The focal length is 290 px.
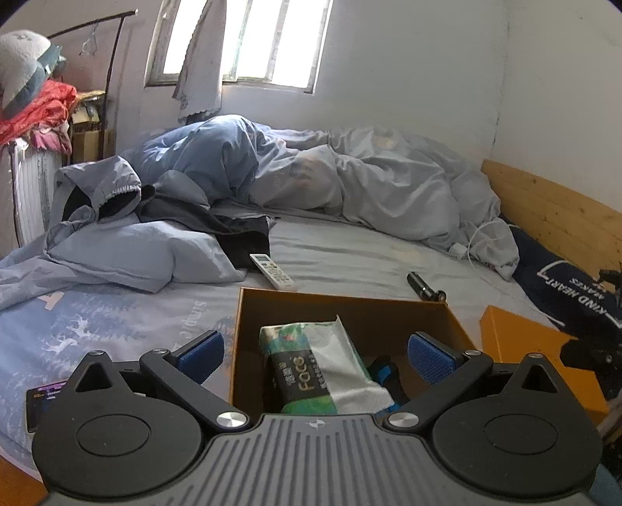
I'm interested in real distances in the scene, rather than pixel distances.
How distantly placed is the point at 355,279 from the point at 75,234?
61.8 centimetres

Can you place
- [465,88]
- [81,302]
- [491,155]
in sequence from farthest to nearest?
1. [491,155]
2. [465,88]
3. [81,302]

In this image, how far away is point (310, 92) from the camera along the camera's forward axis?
1251 mm

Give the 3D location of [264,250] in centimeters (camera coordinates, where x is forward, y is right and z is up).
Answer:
(64.4, -12.3, 3.6)

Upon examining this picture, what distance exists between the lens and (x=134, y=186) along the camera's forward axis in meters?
0.50

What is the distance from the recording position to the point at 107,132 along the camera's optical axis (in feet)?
3.52

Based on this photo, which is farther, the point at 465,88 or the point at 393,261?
the point at 465,88

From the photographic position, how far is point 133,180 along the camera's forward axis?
499 mm

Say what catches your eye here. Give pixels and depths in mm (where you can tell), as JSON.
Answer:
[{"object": "crumpled duvet", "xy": [350, 175], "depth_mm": 997}, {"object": "white remote", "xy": [272, 270], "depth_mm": 574}, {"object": "phone", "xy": [42, 404]}, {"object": "wooden headboard", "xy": [556, 210], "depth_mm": 921}, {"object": "open orange box", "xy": [350, 307], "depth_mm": 356}, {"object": "green tissue pack", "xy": [311, 369], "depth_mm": 254}]

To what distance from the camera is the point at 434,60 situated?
116.9 centimetres

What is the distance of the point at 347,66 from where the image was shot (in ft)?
3.88

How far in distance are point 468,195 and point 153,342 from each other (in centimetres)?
119.3

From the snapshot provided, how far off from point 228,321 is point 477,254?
865 mm

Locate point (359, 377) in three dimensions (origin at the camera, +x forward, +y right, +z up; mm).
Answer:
(248, 36, -100)

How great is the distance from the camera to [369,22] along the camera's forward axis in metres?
1.07

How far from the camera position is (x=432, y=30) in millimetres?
1081

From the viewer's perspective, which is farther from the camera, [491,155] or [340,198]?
[491,155]

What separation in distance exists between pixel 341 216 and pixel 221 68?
0.92 m
